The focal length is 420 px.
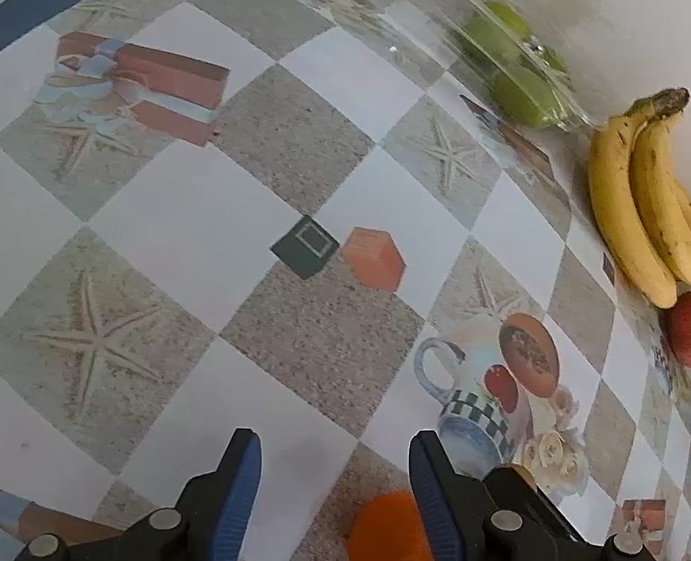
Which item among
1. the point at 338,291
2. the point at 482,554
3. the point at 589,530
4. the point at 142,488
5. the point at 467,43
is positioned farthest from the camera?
the point at 467,43

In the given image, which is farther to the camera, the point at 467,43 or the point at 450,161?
the point at 467,43

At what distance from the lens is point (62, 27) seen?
151mm

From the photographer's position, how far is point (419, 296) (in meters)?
0.187

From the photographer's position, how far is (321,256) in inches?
6.75

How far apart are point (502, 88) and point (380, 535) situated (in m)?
0.291

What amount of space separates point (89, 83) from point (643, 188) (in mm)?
365

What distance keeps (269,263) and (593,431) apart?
218 millimetres

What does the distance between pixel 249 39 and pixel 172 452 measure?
0.197 metres

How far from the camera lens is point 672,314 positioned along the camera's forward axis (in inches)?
12.33

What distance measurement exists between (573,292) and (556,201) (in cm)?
6.8

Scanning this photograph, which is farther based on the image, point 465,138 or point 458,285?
point 465,138

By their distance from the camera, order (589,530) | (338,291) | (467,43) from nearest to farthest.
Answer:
(338,291) < (589,530) < (467,43)

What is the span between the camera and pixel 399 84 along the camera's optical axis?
22.9 centimetres

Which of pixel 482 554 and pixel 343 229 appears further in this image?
pixel 343 229

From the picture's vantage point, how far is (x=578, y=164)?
322 mm

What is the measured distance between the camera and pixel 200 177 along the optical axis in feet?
0.523

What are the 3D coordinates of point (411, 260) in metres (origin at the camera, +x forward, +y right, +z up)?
(0.192, 0.030, 0.009)

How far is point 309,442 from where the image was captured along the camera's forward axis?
0.472 feet

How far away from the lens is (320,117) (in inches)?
7.65

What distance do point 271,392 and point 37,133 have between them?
145 millimetres

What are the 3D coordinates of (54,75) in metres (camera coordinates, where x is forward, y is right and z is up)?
(0.143, -0.131, 0.100)

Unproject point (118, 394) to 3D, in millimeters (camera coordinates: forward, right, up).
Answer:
(120, -75, -36)
